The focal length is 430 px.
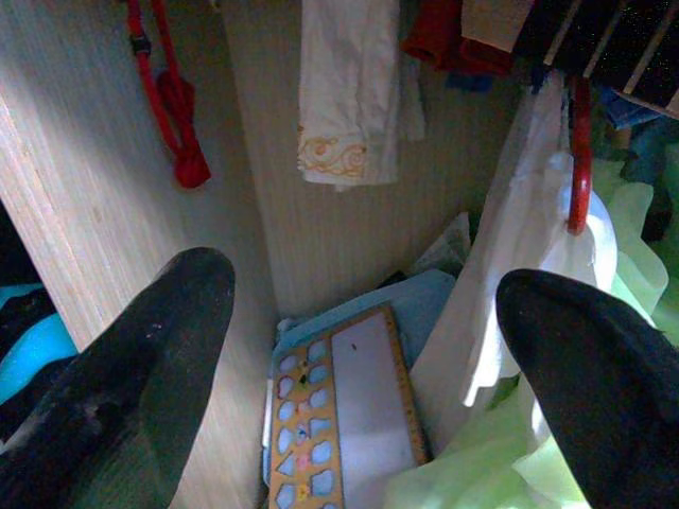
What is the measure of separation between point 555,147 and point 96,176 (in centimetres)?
26.4

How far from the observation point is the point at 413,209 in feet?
2.00

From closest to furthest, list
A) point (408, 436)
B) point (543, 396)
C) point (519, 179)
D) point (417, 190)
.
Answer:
point (543, 396), point (519, 179), point (408, 436), point (417, 190)

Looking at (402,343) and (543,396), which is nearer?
(543,396)

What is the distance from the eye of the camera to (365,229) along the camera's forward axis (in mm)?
626

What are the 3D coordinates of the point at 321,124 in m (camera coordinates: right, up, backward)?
(-0.018, 0.109, -0.366)

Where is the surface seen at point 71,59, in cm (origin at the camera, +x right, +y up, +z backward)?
(-15.9, 11.3, -25.1)

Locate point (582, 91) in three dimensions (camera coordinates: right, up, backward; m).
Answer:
(0.103, 0.069, -0.184)

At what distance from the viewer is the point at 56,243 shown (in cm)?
25.4

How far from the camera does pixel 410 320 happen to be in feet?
1.92

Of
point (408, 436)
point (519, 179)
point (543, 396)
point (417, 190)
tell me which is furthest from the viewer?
point (417, 190)

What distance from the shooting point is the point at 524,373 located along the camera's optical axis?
0.308ft

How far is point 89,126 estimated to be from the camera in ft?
0.87

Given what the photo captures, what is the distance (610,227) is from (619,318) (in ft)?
0.47

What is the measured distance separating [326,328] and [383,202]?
0.656 ft

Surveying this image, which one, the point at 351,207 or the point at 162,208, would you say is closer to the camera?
the point at 162,208

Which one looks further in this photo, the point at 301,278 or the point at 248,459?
the point at 301,278

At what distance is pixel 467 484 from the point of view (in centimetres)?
28.9

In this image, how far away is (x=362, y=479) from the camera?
46.0 centimetres

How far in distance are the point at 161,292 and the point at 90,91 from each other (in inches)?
9.93

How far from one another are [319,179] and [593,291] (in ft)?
1.08

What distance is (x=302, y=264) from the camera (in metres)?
0.65
